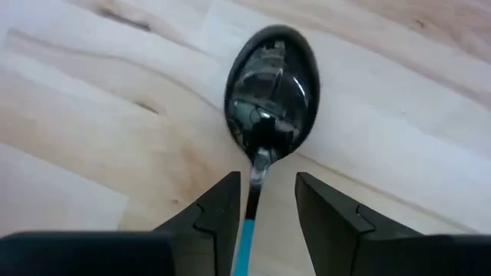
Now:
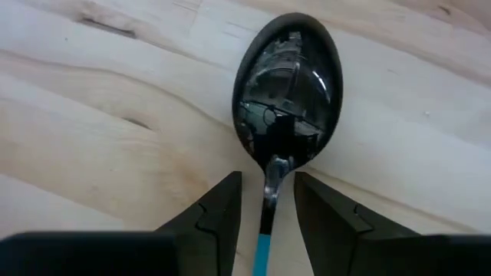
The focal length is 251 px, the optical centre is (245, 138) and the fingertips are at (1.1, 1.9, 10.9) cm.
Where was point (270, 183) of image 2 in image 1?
[256, 170]
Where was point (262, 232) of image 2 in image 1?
[248, 217]
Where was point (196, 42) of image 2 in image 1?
[202, 38]
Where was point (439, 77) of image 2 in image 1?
[413, 79]
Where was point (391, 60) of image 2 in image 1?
[371, 62]
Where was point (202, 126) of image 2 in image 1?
[204, 111]
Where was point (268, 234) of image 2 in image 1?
[253, 219]
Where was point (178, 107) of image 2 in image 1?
[183, 94]
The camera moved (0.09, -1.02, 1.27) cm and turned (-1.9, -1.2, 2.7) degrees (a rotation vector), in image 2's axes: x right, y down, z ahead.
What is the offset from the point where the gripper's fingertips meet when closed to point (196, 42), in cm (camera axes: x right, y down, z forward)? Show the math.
Match in image 1: (202, 38)
Lens distortion: small
Without the rotation = (202, 38) rotated by (1.9, 1.2, -2.7) degrees = (202, 31)
Disparity in y = 31 - 42 = -11 px
Pixels from centre = 31 - 138 = -107 px
Depth = (focal length * move down - pixels from centre * move ahead) / disparity = (251 * (-1.02) - (-107) * 1.27) / (-11) = (-256.02 - (-135.89)) / (-11) = -120.13 / (-11) = 10.9 cm
Right of the camera = (x - centre x) * depth / focal length = (196 - 245) * 10.9 / 251 = -2.1 cm
Down from the camera = (y - centre y) * depth / focal length = (42 - 138) * 10.9 / 251 = -4.2 cm
From the fingertips = (right, down, depth) - fingertips = (-2.1, -4.2, 10.9) - (1.1, 1.9, 10.9) = (-3.2, -6.1, 0.0) cm
If I closed now, would that point be between the fingertips? no
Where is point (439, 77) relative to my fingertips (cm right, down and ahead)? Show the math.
Match in image 1: (413, 79)
Lens distortion: small
Without the rotation = (413, 79) rotated by (1.9, 1.2, -2.7) degrees = (419, 61)
Disparity in x = 419 - 439 = -20 px
Pixels from centre = 419 - 245 = 174 px
Depth = (focal length * move right - pixels from centre * move ahead) / disparity = (251 * 0.09 - 174 * 1.27) / (-20) = (22.59 - 220.98) / (-20) = -198.39 / (-20) = 9.9 cm
Right of the camera = (x - centre x) * depth / focal length = (439 - 245) * 9.9 / 251 = 7.7 cm
Down from the camera = (y - centre y) * depth / focal length = (77 - 138) * 9.9 / 251 = -2.4 cm
From the fingertips = (right, down, depth) - fingertips = (7.7, -2.4, 9.9) - (1.1, 1.9, 10.9) = (6.6, -4.3, -1.0) cm
If I closed now, would that point be between the fingertips? no
